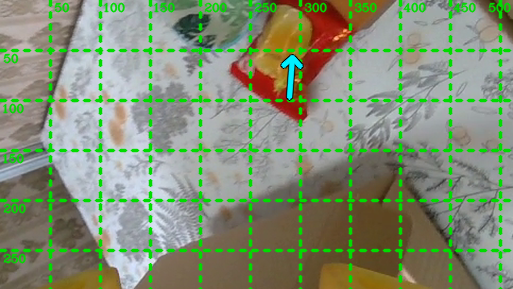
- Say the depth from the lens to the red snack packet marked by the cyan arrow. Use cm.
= 32.3
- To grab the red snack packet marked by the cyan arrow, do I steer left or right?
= right
